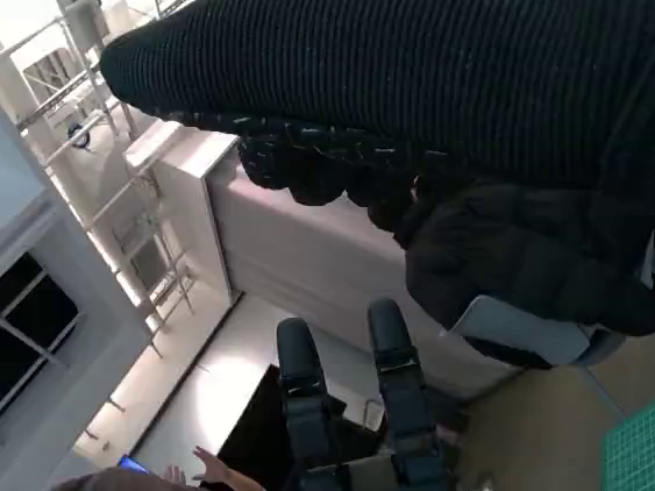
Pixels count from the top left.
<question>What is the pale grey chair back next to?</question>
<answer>A black puffy jacket</answer>
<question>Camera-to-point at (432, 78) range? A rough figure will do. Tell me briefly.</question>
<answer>About 5 cm.</answer>
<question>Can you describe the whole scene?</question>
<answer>This is a tilted indoor view with two dark gripper fingers reaching up from the bottom edge and a dark ribbed object filling much of the top. Someone in a black puffy jacket is on the right by a pale chair back, and a pair of hands shows at the lower left. Pale walls and silvery metal framing fill the left side, and part of a green grid-patterned surface shows at the lower right.</answer>
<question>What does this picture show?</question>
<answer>It shows a tilted view of an indoor room with two dark gripper fingers, a large dark ribbed shape across the top, a person in a black puffy jacket and metal framing on the left.</answer>
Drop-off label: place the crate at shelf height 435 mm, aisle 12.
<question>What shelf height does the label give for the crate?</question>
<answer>The label gives a shelf height of 435 mm.</answer>
